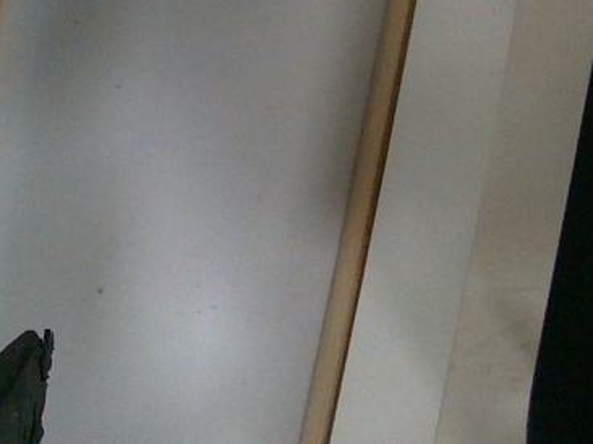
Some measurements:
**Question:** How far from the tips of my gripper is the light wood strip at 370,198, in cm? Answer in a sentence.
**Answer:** The straight-line distance between the gripper tips and the light wood strip at 370,198 is 21.5 cm.

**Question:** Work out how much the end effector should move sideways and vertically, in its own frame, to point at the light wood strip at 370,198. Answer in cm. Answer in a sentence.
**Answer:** The alignment correction needed for the light wood strip at 370,198 in the gripper frame is 5.7 cm right and 8.7 cm down.

